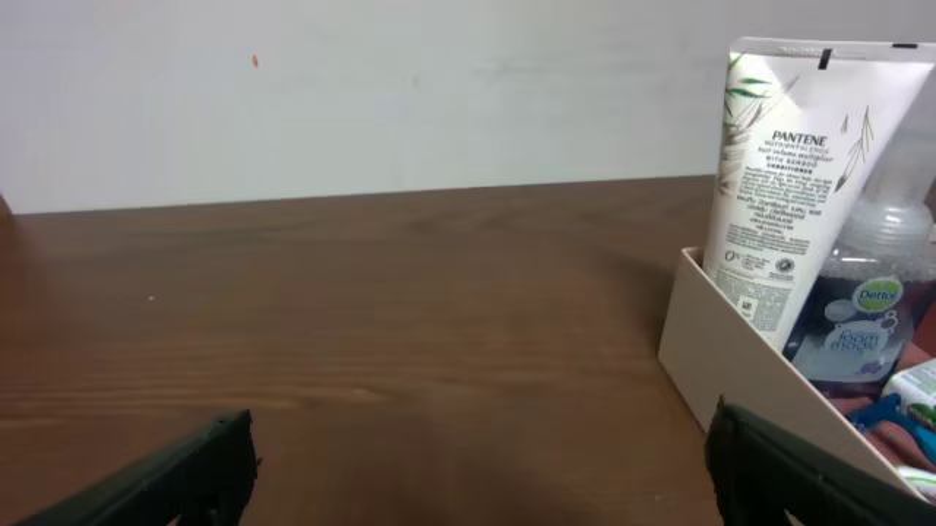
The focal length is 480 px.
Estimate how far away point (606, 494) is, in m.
0.258
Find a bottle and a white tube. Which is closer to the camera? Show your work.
Bottle: at (872, 292), depth ≈ 25.9 cm
White tube: at (821, 95), depth ≈ 20.9 cm
Comparison: 20.9 < 25.9
Closer: white tube
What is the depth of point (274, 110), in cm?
54.6
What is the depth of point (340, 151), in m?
0.577
